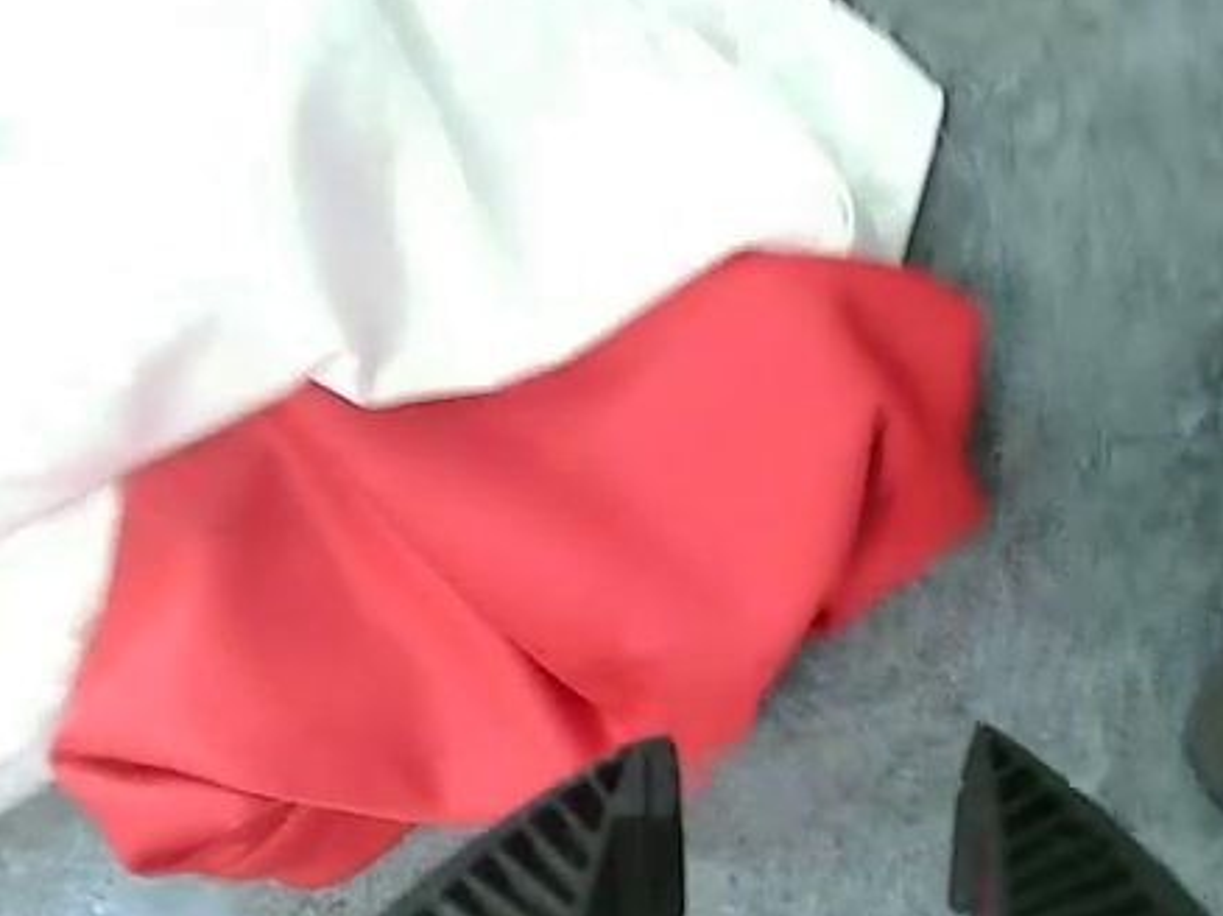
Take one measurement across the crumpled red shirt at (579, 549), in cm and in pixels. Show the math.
Physical size ≈ 18.0 cm
Endpoints: (63, 718), (971, 422)
Apparent size = √((971 - 63)² + (718 - 422)²) = 955 px
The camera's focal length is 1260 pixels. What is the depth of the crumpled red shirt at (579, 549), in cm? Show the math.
Distance from the camera = focal length × physical size / apparent size = 1260 × 18.0 / 955 = 23.7 cm
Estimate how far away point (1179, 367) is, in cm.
25.2
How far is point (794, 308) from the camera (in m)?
0.219
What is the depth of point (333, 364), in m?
0.217
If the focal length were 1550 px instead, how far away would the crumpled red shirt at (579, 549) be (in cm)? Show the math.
Distance from the camera = focal length × physical size / apparent size = 1550 × 18.0 / 955 = 29.2 cm
